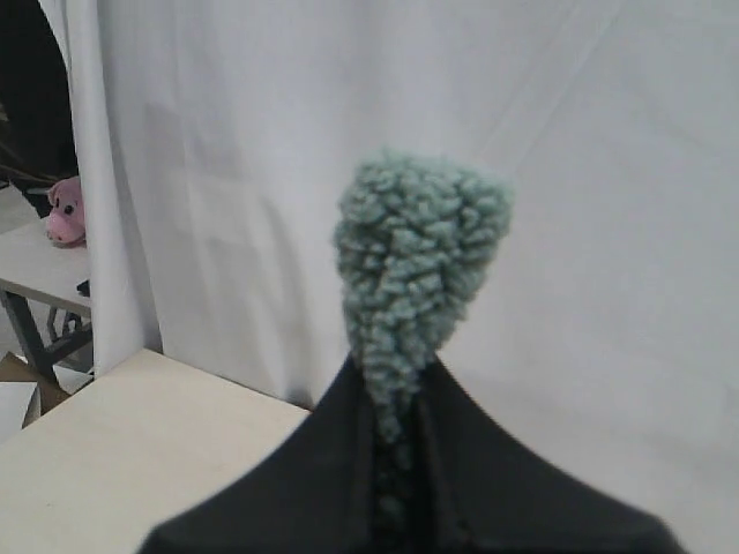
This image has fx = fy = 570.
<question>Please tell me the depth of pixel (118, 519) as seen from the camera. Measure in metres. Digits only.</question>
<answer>0.568</answer>
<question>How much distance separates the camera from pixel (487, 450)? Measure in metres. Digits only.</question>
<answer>0.075</answer>
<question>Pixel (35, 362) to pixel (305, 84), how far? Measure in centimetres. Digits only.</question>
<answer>94.4</answer>
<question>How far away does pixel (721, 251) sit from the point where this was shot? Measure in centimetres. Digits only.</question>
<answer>41.0</answer>
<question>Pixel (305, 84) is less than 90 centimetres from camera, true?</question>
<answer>yes</answer>
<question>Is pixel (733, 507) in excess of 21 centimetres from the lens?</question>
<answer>yes</answer>
